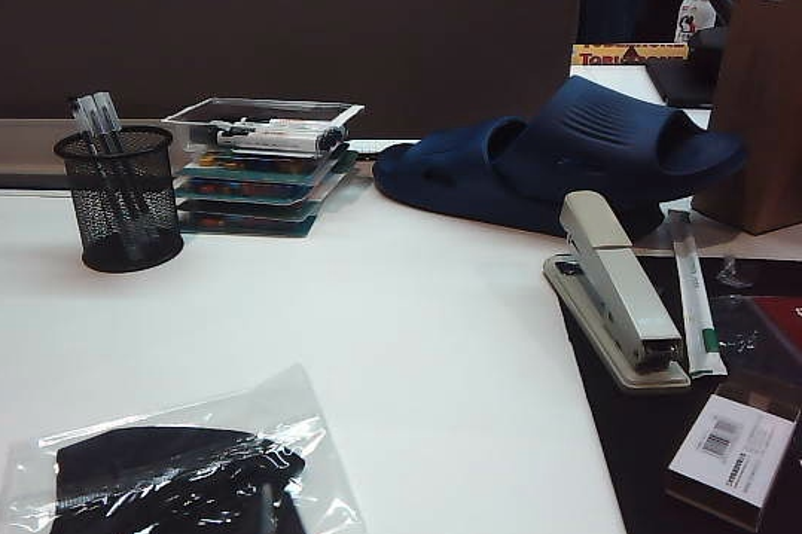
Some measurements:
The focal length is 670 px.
Query: The stapler at <598, 280> — how wide is it in reality?
(A) 2.1 inches
(B) 1.3 inches
(C) 0.5 inches
(D) 0.8 inches
Result: (A) 2.1 inches
